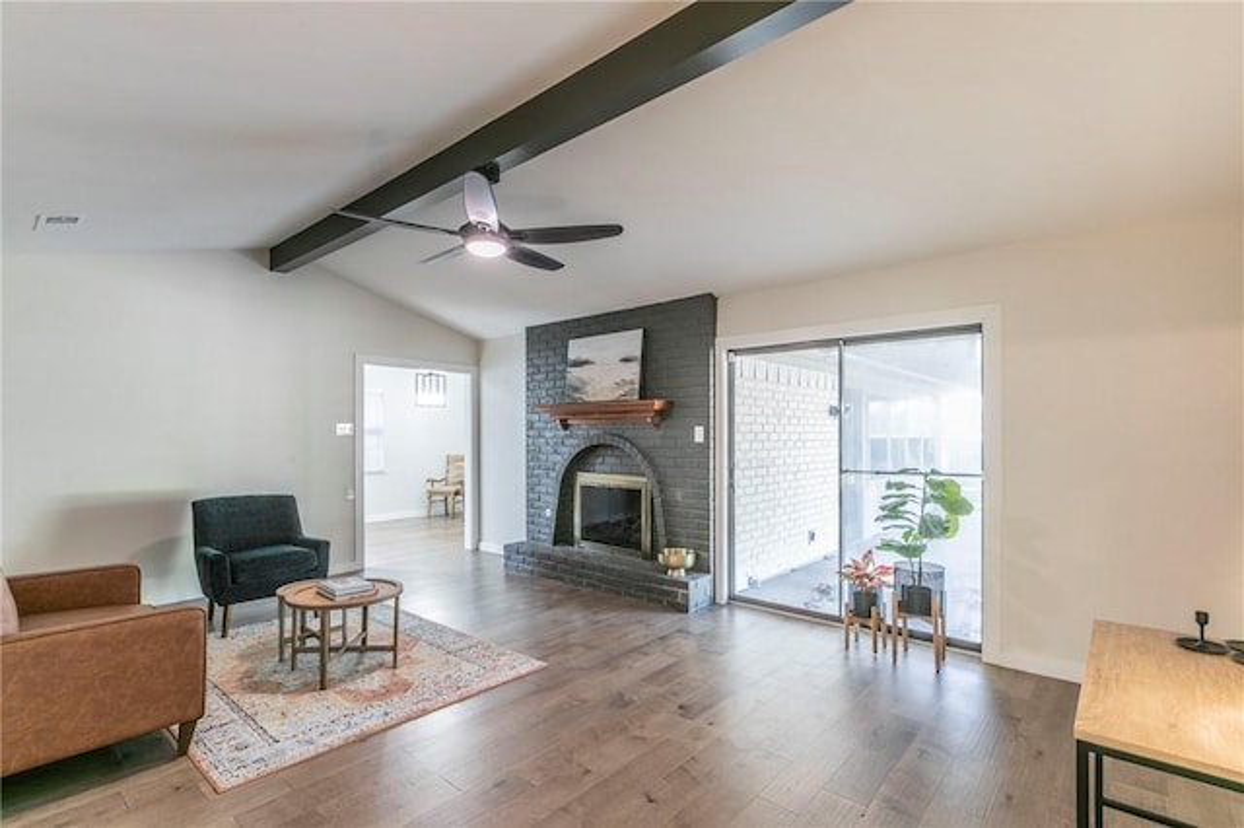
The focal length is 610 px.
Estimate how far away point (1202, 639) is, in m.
2.141
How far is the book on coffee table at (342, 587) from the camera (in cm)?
340.8
